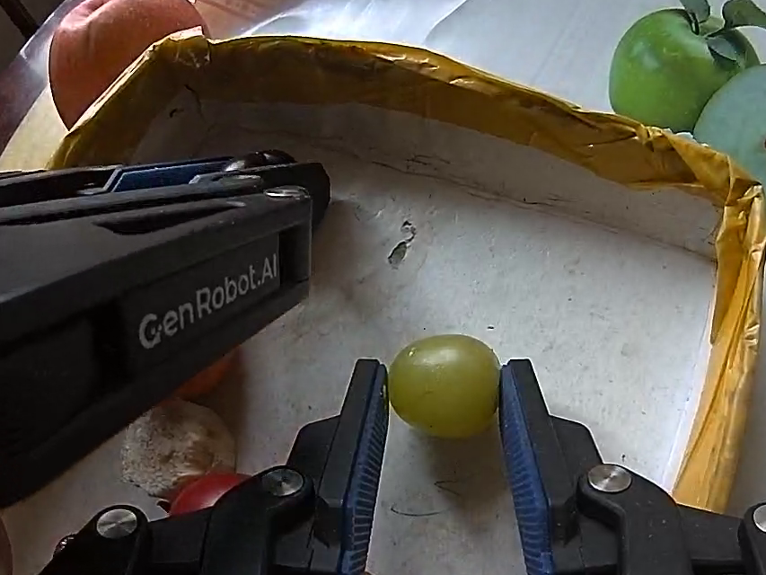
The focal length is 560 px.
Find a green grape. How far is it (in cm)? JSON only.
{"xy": [441, 379], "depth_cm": 11.6}
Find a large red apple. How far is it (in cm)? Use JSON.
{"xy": [107, 30], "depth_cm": 16.1}
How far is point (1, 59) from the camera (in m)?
0.76
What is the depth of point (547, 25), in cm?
17.7
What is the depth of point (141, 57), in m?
0.15
